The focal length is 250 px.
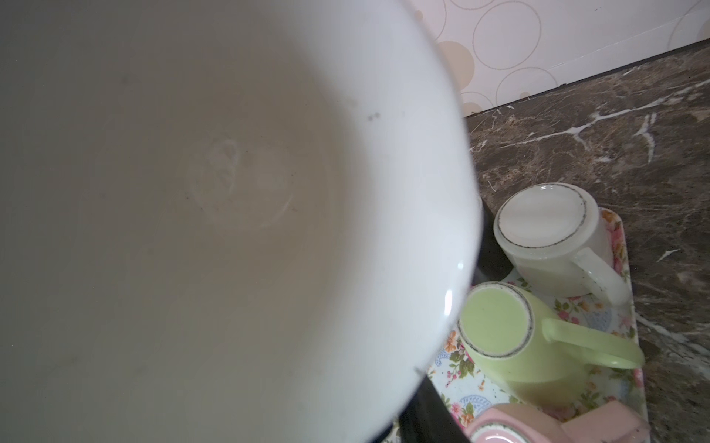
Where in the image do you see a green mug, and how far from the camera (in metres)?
(500,336), 0.186 metres

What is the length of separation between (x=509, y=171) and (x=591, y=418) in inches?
12.49

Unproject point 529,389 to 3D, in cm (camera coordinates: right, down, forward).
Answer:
(13.5, 12.2, 19.1)

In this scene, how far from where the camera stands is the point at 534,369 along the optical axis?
179 mm

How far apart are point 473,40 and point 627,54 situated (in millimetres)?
217

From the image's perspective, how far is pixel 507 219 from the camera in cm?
25.5

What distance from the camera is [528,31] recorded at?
0.40 metres

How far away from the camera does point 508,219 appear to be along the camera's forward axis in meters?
0.25

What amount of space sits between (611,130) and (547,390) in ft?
1.03

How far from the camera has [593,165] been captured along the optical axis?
0.31m

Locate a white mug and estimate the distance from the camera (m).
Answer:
[553,246], 0.213 m

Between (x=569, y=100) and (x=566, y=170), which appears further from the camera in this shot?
(x=569, y=100)

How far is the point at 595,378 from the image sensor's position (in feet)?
0.69

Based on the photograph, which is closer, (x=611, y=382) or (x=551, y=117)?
(x=611, y=382)

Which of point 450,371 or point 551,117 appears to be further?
point 551,117

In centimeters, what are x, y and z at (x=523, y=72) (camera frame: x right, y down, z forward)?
(31.0, -25.1, 45.1)

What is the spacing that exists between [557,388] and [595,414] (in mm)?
34

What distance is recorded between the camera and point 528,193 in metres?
0.25

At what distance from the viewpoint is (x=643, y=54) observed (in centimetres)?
34.8
